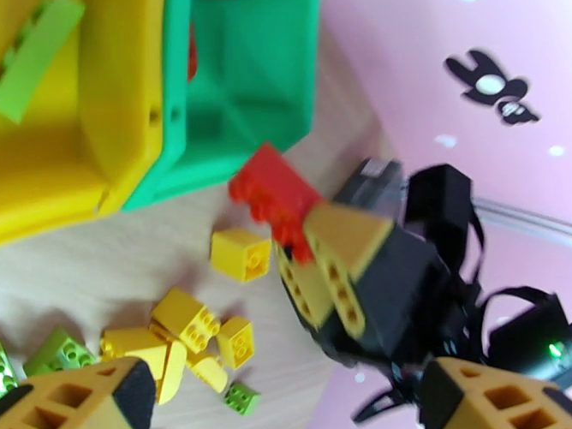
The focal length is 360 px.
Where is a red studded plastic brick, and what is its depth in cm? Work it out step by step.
Position in the image: (280, 199)
Edge pixels: (267, 222), (306, 182)
Size in pixels = √((306 − 267)² + (222 − 182)²) = 56 px
Real size ≈ 2.8 cm
Depth = focal length × real size / size in pixels = 360 × 2.8 / 56 = 18.0 cm
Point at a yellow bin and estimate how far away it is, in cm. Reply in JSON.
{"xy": [63, 167], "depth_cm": 17.1}
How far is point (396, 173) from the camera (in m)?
0.480
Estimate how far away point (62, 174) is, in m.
0.163
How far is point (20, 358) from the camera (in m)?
0.169
